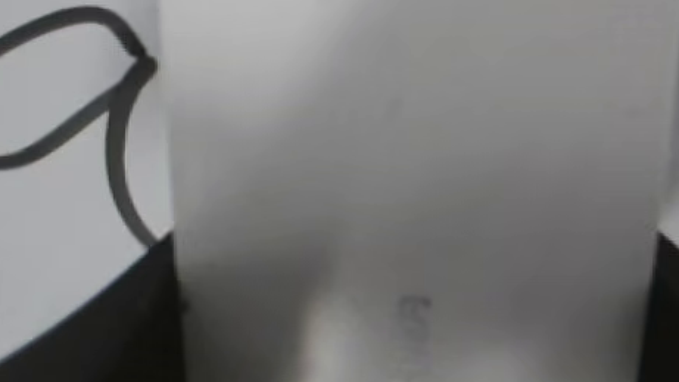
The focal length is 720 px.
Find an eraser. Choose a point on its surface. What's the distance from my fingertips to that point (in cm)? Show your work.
Where the fingertips would meet: at (405, 251), depth ≈ 12.1 cm
Eraser: at (424, 111), depth ≈ 8.6 cm
Ahead = object depth - fingertip depth = 8.6 - 12.1 = -3.5 cm
Right of the fingertips ≈ 0.3 cm
Down from the fingertips ≈ -2.4 cm
Distance = sqrt(ahead^2 + right^2 + down^2) = sqrt((-3.5)^2 + 0.3^2 + (-2.4)^2) = 4.3 cm
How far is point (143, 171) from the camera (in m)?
0.153
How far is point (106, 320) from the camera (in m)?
0.083
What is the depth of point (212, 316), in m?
0.093
